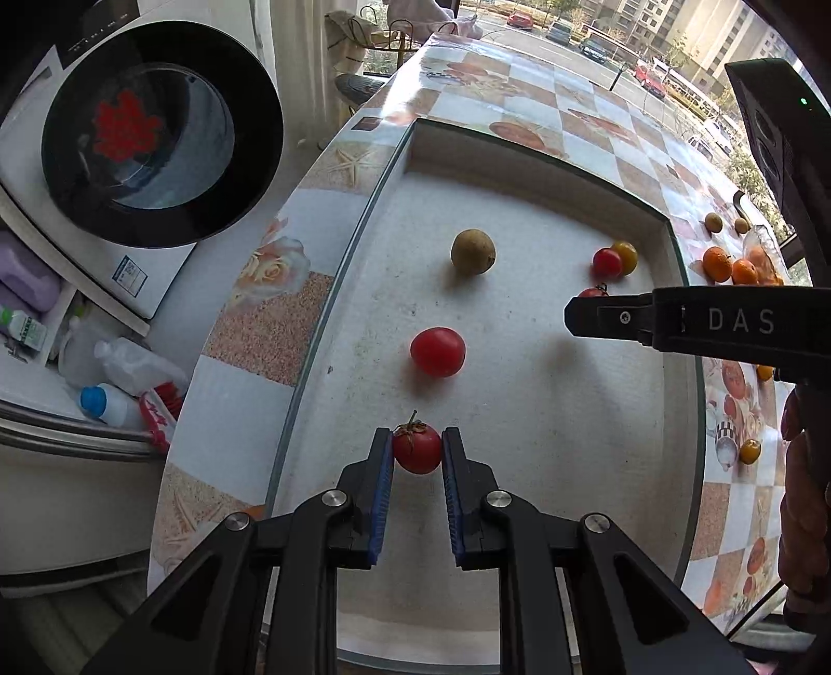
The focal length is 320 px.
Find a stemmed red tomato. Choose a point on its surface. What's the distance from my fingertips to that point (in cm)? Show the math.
Where the fingertips would meet: at (418, 438), depth ≈ 13.1 cm
Stemmed red tomato: at (417, 448), depth ≈ 11.3 cm
Forward = object depth − fingertip depth = 11.3 − 13.1 = -1.8 cm
Right of the fingertips ≈ 0.0 cm
Down from the fingertips ≈ -0.1 cm
Total distance = √(forward² + right² + down²) = √((-1.8)² + 0.0² + (-0.1)²) = 1.8 cm
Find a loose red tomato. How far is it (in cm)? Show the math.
Location: (438, 352)
Edge pixels: (410, 352), (466, 352)
Apparent size = 466 − 410 = 56 px
Real size ≈ 2.4 cm
Depth = focal length × real size ÷ apparent size = 320 × 2.4 ÷ 56 = 13.7 cm
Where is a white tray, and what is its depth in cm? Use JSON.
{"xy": [520, 416], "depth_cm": 14.8}
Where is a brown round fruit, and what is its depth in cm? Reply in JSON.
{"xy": [473, 251], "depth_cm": 15.0}
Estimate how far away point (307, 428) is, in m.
0.138
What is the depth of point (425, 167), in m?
0.199
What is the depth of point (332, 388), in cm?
14.5
